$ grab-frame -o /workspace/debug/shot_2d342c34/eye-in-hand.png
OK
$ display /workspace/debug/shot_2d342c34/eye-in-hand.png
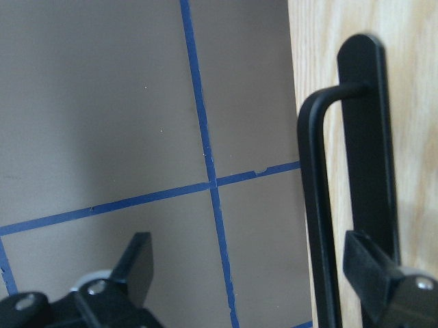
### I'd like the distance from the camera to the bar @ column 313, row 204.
14.2 cm or so.

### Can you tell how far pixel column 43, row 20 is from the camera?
Pixel column 43, row 20 sits about 31.5 cm away.

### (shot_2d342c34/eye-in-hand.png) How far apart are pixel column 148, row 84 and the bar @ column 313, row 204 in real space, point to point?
Best guess: 26.2 cm.

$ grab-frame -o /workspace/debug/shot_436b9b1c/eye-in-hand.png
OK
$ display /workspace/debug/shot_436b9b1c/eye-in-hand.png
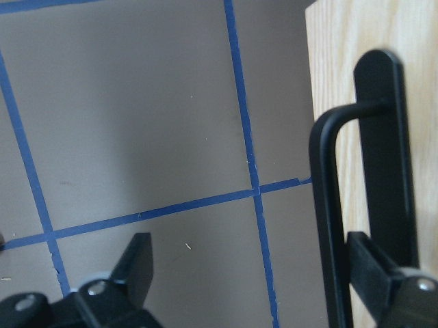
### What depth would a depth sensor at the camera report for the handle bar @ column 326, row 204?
Depth: 13.6 cm.

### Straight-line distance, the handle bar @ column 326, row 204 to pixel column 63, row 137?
30.4 cm

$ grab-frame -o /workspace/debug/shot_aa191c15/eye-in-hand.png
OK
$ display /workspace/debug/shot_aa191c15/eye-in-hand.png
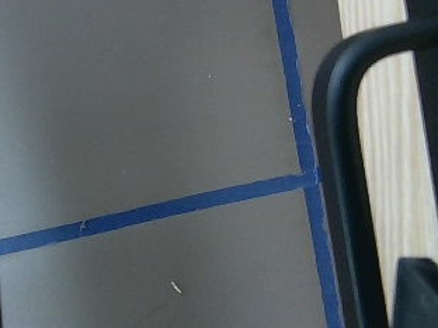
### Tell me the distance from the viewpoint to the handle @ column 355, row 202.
14.8 cm or so.

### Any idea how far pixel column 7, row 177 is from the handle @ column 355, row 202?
I get 27.6 cm.

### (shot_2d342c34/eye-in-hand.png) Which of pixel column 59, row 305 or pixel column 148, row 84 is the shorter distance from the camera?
Pixel column 59, row 305, by the look of it.

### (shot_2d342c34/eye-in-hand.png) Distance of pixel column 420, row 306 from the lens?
Roughly 8.9 cm from the viewpoint.

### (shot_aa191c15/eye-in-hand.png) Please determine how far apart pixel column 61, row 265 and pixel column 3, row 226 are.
Just about 4.2 cm.

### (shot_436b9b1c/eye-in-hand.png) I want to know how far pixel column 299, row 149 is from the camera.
Roughly 38.2 cm.

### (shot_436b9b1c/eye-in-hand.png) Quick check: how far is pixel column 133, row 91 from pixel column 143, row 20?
Around 7.4 cm, point to point.

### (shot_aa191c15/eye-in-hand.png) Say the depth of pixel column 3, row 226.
The camera is 38.3 cm from pixel column 3, row 226.

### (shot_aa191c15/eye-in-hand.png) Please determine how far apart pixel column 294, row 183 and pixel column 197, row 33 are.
Estimated: 10.9 cm.

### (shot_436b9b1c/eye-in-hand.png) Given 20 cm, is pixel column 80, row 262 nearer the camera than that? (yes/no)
No

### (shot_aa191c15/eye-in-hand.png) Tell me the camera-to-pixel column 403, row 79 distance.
Somewhere near 22.4 cm.

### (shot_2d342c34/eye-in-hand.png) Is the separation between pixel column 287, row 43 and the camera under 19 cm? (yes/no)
No

